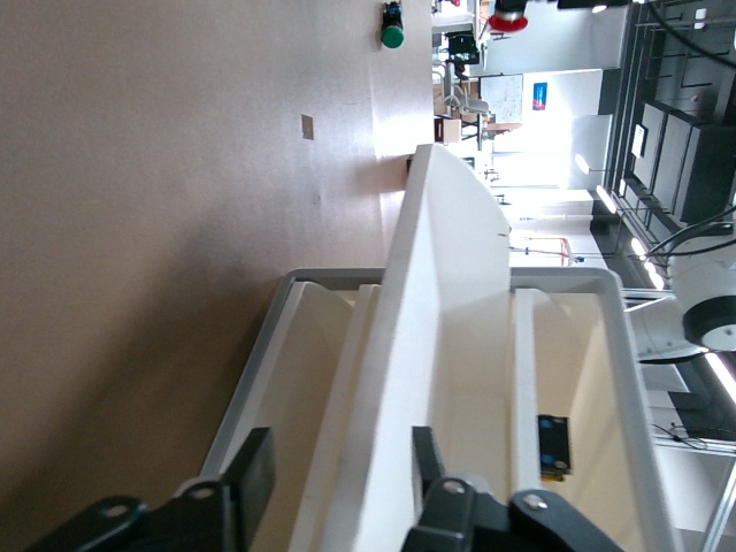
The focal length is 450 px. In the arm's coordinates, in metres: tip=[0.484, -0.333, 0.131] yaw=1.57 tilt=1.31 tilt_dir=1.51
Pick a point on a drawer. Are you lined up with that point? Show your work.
Drawer: at (460, 345)
Spot straight below the gripper: (343, 449)
Error right in the picture ≈ 0.217 m
Error up in the picture ≈ -0.022 m (measured in the arm's xy plane; from this camera angle, the point appears above the landing spot)
Picture right, in the arm's axes = (cos(yaw), sin(yaw)) = (cos(1.57), sin(1.57)) = (0.001, 1.000)
Picture up, in the arm's axes = (-sin(yaw), cos(yaw)) = (-1.000, 0.001)
Move = error right × picture right + error up × picture up = 0.217 × (0.001, 1.000) + (-0.022) × (-1.000, 0.001) = (0.022, 0.217) m
Goal = tip + move = (0.484, -0.333) + (0.022, 0.217) = (0.506, -0.116) m
Distance to move = √(0.022² + 0.217²) = 0.218 m
Lined up (within 0.02 m)? 0.218 ≥ 0.02, so no
